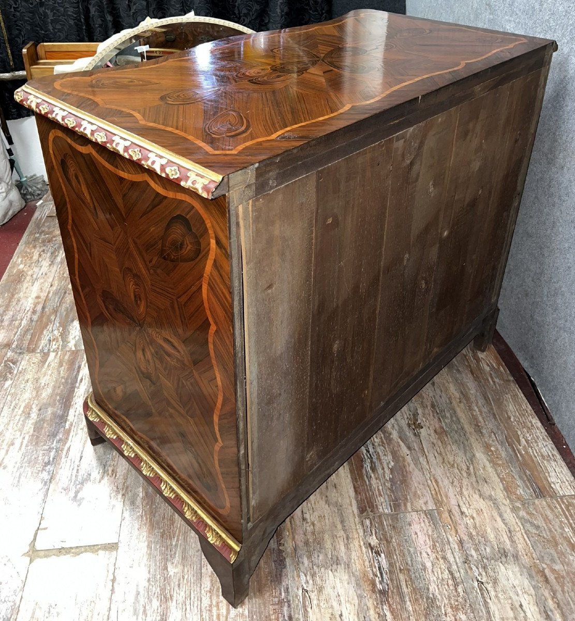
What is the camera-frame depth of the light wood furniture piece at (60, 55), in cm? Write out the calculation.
Edges: (23, 62), (99, 44)
Actual size across the view ≈ 28.6 cm
Apparent size = sqrt((99 - 23)^2 + (62 - 44)^2) = 78 px
Focal length ≈ 610 px
Distance = focal length * actual size / apparent size = 610 * 28.6 / 78 = 223.7 cm
